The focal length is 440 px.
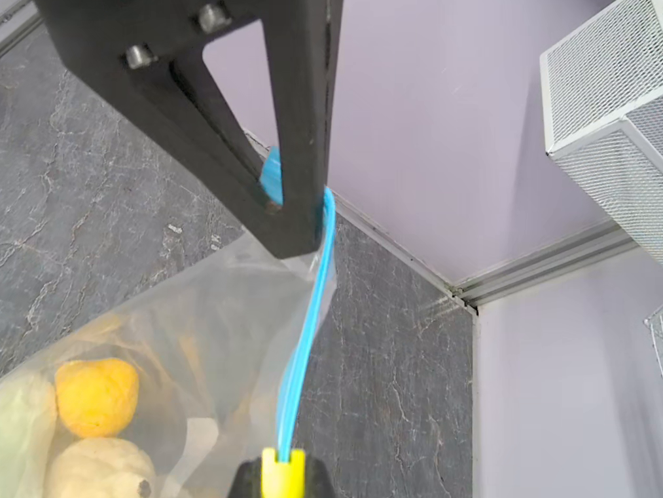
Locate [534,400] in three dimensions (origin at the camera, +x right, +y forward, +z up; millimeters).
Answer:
(264, 636, -187)

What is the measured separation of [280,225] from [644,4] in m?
0.425

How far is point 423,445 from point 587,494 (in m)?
0.175

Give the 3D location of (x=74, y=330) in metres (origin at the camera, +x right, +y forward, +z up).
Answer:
(-0.221, 0.356, -0.065)

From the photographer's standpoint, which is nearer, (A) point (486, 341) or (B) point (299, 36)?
(B) point (299, 36)

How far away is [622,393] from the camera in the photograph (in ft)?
1.866

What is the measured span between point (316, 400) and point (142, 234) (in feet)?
0.826

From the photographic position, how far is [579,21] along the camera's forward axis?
1.547 ft

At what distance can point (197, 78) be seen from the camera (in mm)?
124

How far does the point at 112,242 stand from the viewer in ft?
1.335

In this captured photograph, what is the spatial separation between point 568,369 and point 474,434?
145 mm

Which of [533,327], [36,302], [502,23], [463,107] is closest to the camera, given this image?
[36,302]

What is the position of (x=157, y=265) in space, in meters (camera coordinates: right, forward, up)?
(-0.177, 0.429, -0.015)

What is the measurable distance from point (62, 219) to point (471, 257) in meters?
0.602

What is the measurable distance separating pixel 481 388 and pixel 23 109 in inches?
26.56

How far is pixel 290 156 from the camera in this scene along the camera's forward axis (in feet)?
0.371

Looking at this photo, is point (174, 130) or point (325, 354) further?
point (325, 354)

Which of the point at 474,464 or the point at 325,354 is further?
the point at 474,464

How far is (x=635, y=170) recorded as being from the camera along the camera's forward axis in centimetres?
39.1

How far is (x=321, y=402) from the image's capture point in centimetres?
49.7

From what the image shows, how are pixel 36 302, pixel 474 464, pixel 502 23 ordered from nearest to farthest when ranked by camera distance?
pixel 36 302, pixel 502 23, pixel 474 464

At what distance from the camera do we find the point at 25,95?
402 millimetres

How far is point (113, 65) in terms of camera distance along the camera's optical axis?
99mm
